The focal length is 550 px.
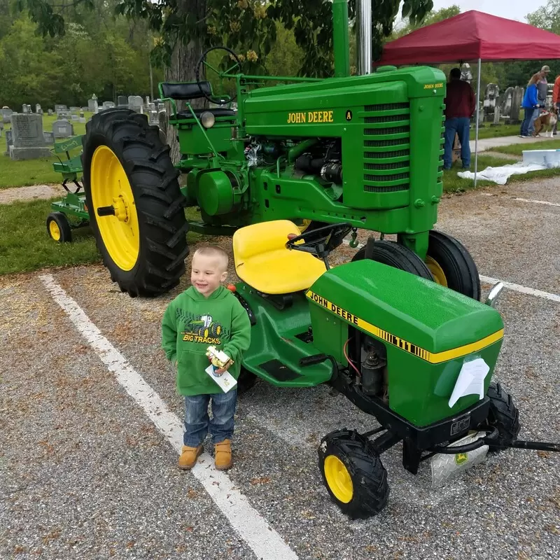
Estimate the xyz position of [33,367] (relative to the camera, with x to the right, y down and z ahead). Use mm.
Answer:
(-1567, 560, 3475)

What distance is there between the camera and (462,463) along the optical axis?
7.13 feet

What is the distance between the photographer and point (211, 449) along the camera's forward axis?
2623 millimetres

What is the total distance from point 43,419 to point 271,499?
1.40 metres

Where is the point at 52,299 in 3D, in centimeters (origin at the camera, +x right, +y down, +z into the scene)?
(-193, 16, 464)

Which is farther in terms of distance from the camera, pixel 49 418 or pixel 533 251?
pixel 533 251

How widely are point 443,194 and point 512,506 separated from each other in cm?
703

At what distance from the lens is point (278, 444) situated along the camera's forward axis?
262cm

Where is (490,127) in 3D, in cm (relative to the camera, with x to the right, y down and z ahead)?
(795, -578, 2062)

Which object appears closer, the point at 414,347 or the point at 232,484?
the point at 414,347

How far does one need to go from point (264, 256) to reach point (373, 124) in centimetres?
99

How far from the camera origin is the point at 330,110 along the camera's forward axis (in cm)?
345

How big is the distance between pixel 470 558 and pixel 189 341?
53.4 inches

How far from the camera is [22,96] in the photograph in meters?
44.6

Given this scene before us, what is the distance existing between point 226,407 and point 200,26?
573 centimetres

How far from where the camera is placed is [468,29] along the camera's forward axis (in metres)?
8.77

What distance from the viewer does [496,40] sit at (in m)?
8.70

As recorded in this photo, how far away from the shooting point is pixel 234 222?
4.73m

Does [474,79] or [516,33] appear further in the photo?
[474,79]

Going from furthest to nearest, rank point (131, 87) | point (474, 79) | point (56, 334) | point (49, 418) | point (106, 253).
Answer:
point (131, 87)
point (474, 79)
point (106, 253)
point (56, 334)
point (49, 418)

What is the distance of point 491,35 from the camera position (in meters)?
8.76

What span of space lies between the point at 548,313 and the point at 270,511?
2840mm

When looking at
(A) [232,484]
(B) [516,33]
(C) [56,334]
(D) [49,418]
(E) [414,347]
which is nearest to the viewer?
(E) [414,347]
